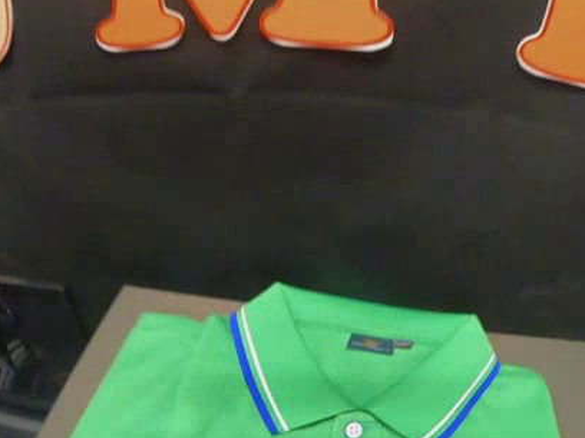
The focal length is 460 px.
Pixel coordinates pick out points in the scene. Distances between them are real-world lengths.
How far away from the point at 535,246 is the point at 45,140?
81.8 centimetres

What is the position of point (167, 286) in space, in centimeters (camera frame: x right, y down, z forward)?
(-23.1, 13.8, 81.7)

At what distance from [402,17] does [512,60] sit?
16.2cm

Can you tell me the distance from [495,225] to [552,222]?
99 millimetres

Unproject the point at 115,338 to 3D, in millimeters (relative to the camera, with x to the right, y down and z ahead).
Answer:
(-128, 94, 304)

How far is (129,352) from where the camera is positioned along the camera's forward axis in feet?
0.938

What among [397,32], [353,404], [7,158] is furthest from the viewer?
[7,158]

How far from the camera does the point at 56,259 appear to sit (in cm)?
81.6

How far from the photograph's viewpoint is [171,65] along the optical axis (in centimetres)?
58.9

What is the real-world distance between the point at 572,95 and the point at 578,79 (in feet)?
0.100

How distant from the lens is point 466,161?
62.3 cm

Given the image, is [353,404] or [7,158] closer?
[353,404]

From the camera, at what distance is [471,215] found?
663 millimetres

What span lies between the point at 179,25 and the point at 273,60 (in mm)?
138

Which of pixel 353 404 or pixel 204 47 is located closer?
pixel 353 404

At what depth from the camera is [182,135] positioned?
2.124ft

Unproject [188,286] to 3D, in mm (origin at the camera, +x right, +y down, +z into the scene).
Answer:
(-188, 137, 811)

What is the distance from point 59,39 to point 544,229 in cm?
81.1

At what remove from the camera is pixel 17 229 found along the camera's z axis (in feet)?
2.574

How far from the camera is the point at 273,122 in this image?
623 mm

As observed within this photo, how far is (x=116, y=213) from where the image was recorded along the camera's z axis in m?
0.738

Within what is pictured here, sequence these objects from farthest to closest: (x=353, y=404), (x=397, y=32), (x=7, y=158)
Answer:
(x=7, y=158) > (x=397, y=32) > (x=353, y=404)
